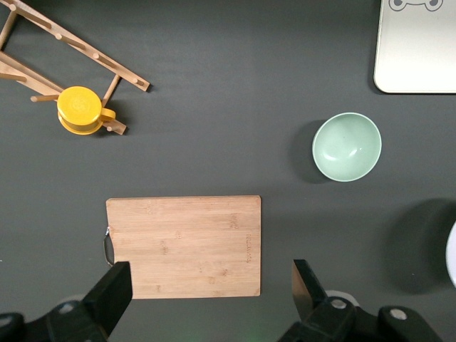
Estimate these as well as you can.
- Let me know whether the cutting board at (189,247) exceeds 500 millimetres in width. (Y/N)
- N
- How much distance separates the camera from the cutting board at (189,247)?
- 60.8 centimetres
